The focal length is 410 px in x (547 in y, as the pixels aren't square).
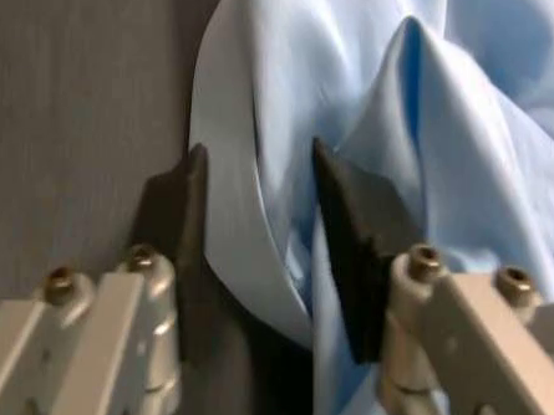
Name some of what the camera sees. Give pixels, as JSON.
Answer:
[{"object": "dark seat cushion", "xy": [45, 90]}]

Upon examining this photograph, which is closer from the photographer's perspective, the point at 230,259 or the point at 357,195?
the point at 357,195

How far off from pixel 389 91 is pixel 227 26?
73mm

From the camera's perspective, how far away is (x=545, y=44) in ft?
0.610

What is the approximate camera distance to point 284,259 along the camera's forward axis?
15.2cm

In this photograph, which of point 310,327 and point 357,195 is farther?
point 310,327

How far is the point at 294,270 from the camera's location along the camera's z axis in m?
0.153

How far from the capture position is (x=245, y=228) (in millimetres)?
152

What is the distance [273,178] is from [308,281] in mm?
32

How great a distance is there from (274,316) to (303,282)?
0.020m

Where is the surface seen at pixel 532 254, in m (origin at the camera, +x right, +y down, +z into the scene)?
(0.081, 0.011, 0.139)

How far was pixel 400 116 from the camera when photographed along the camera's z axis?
0.459ft

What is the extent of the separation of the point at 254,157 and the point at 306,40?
37mm

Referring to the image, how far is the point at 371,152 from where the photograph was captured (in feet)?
0.473

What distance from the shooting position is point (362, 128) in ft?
0.480

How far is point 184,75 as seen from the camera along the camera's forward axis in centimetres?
18.8

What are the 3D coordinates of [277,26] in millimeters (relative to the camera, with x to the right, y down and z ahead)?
(0, -48, 142)
